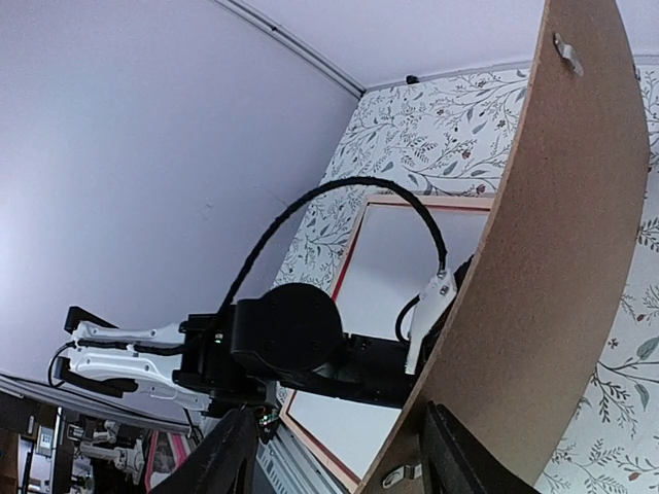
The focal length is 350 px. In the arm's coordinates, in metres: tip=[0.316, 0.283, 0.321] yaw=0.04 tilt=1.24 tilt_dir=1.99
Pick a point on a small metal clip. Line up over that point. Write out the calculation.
Small metal clip: pixel (410, 472)
Spot straight below the gripper: (565, 417)
Gap right in the picture ≈ -0.001 m
Gap up in the picture ≈ -0.017 m
Picture right, in the arm's axes = (cos(yaw), sin(yaw)) = (cos(0.04), sin(0.04)) = (0.999, 0.040)
Picture up, in the arm's axes = (-sin(yaw), cos(yaw)) = (-0.040, 0.999)
Move = gap right × picture right + gap up × picture up = -0.001 × (0.999, 0.040) + (-0.017) × (-0.040, 0.999) = (0.000, -0.017) m
New position = tip + move = (0.316, 0.283) + (0.000, -0.017) = (0.316, 0.266) m
Length of the move = √(0.000² + (-0.017)²) = 0.017 m
Lined up to begin with (within 0.02 m)? 0.017 < 0.02, so yes
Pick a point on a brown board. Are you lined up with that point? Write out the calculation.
Brown board: pixel (511, 364)
Spot straight below the gripper: (565, 417)
Gap right in the picture ≈ 0.029 m (as if seen from straight overhead; perspective puts the point's pixel left of the landing spot)
Gap up in the picture ≈ 0.021 m
Picture right, in the arm's axes = (cos(yaw), sin(yaw)) = (cos(0.04), sin(0.04)) = (0.999, 0.040)
Picture up, in the arm's axes = (-sin(yaw), cos(yaw)) = (-0.040, 0.999)
Move = gap right × picture right + gap up × picture up = 0.029 × (0.999, 0.040) + 0.021 × (-0.040, 0.999) = (0.028, 0.022) m
New position = tip + move = (0.316, 0.283) + (0.028, 0.022) = (0.344, 0.305) m
Length of the move = √(0.028² + 0.022²) = 0.036 m
Lined up (within 0.02 m)? 0.036 ≥ 0.02, so no
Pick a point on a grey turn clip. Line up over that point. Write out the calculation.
Grey turn clip: pixel (566, 50)
Spot straight below the gripper: (565, 417)
Gap right in the picture ≈ 0.118 m
Gap up in the picture ≈ 0.122 m
Picture right, in the arm's axes = (cos(yaw), sin(yaw)) = (cos(0.04), sin(0.04)) = (0.999, 0.040)
Picture up, in the arm's axes = (-sin(yaw), cos(yaw)) = (-0.040, 0.999)
Move = gap right × picture right + gap up × picture up = 0.118 × (0.999, 0.040) + 0.122 × (-0.040, 0.999) = (0.113, 0.127) m
New position = tip + move = (0.316, 0.283) + (0.113, 0.127) = (0.429, 0.410) m
Length of the move = √(0.113² + 0.127²) = 0.170 m
Lined up to begin with (within 0.02 m)? 0.170 ≥ 0.02, so no
